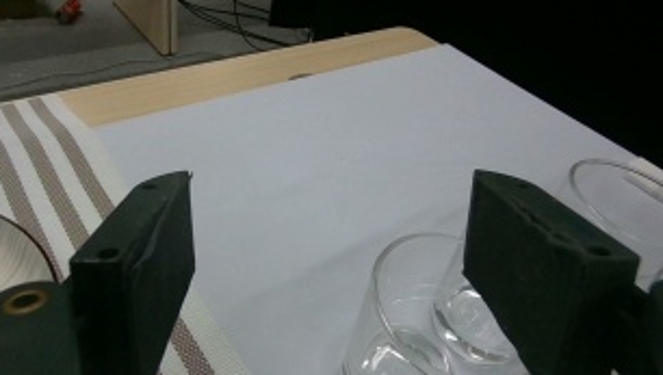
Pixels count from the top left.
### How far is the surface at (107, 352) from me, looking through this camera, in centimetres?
approx. 6.8 cm

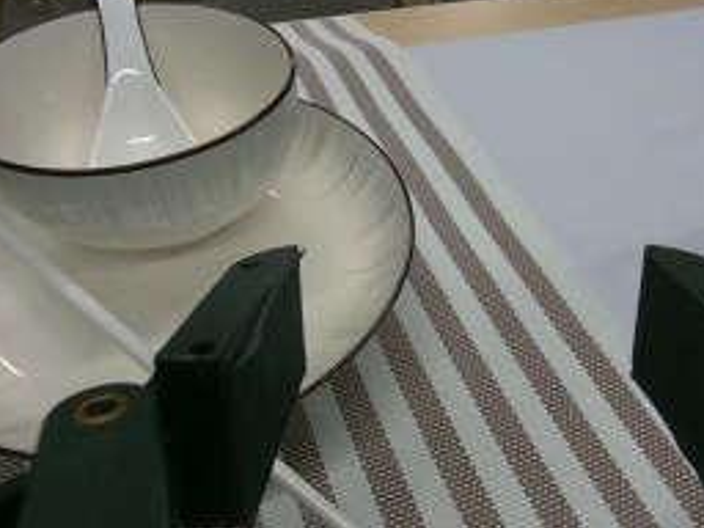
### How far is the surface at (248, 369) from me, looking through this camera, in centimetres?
approx. 7.6 cm

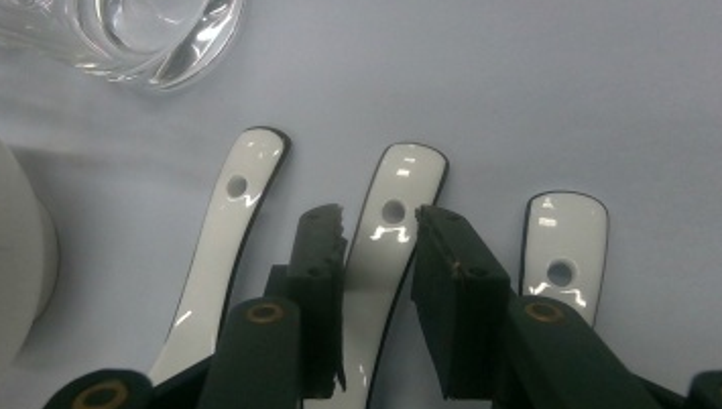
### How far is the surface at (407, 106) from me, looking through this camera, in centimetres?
approx. 12.5 cm

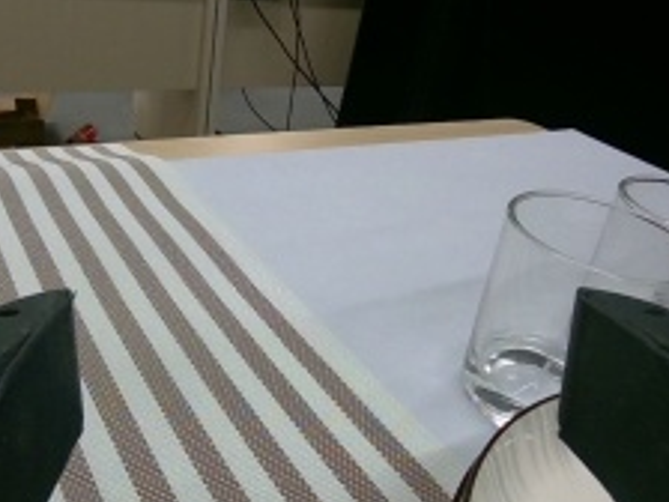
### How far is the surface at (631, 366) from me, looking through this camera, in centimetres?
approx. 8.8 cm

